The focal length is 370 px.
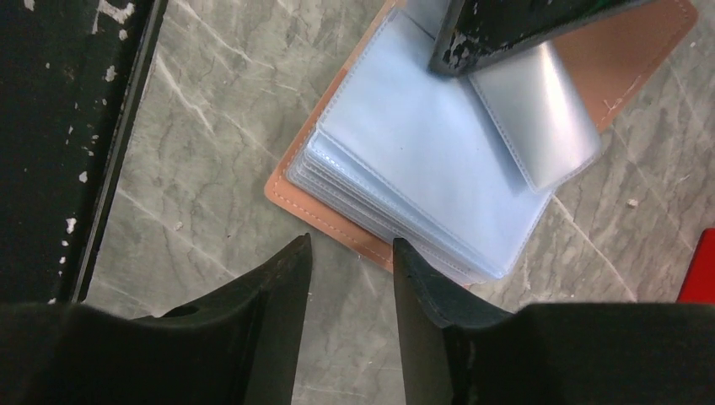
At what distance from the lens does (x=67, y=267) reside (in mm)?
148

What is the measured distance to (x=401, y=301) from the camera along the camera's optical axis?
11.2cm

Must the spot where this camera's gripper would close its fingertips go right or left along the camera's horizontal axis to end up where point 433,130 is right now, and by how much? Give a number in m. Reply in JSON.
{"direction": "right", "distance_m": 0.030}

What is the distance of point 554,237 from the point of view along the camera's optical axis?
181 millimetres

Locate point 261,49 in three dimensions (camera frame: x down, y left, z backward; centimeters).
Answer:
(-5.6, 3.8, -13.5)

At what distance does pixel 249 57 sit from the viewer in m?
0.136

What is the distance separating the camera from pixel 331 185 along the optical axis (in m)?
0.130

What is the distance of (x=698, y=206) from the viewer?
7.49 inches

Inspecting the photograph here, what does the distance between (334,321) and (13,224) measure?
0.134m

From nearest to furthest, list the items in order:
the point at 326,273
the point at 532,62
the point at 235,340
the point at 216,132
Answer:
1. the point at 235,340
2. the point at 532,62
3. the point at 216,132
4. the point at 326,273

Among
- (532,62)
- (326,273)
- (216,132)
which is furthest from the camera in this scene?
(326,273)

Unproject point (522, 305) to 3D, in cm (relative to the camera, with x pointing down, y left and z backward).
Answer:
(5.5, -8.3, -19.1)

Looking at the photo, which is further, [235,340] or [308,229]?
[308,229]

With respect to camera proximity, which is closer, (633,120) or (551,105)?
(551,105)

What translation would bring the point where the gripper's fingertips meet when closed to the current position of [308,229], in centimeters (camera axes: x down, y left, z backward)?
(-0.6, 1.9, -1.0)

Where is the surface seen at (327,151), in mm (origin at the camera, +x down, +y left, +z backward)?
(-16, 12, -118)

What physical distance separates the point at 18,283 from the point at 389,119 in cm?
16.0

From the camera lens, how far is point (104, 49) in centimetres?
12.7

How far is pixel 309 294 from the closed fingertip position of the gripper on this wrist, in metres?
0.037

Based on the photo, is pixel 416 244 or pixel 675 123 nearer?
pixel 416 244

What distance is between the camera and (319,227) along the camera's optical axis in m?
0.151

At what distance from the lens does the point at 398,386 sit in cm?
19.4

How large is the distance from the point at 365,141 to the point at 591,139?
0.081 m

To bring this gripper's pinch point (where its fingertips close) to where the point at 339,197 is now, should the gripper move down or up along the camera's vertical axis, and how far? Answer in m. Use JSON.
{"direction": "up", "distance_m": 0.020}

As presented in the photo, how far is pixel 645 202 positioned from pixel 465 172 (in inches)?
4.68

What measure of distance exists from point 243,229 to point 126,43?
0.080 m
